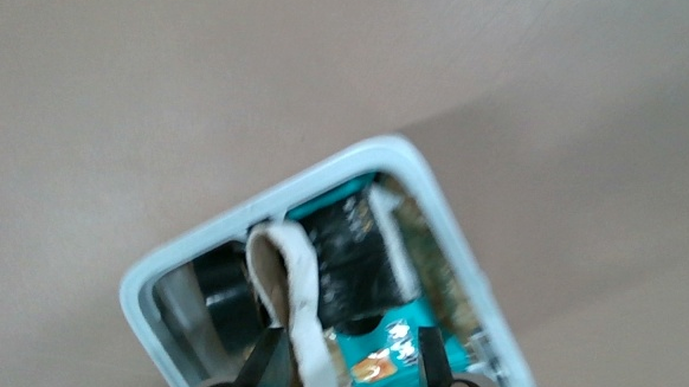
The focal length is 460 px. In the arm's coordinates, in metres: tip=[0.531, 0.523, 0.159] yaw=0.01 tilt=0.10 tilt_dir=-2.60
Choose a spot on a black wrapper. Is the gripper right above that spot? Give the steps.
Black wrapper: pixel (354, 252)
Where the gripper would land: (361, 311)
Error right in the image ≈ -0.003 m
Error up in the image ≈ 0.024 m
Image right, in the arm's axes = (cos(yaw), sin(yaw)) = (cos(0.01), sin(0.01)) = (1.000, 0.010)
Image up, in the arm's axes = (-sin(yaw), cos(yaw)) = (-0.010, 1.000)
Move = error right · image right + error up · image up = -0.003 · (1.000, 0.010) + 0.024 · (-0.010, 1.000) = (-0.003, 0.024) m
New position = tip + move = (0.531, 0.523) + (-0.003, 0.024) = (0.528, 0.547) m
Distance to move = √((-0.003)² + 0.024²) = 0.024 m
Lined up (within 0.02 m)? 0.024 ≥ 0.02, so no
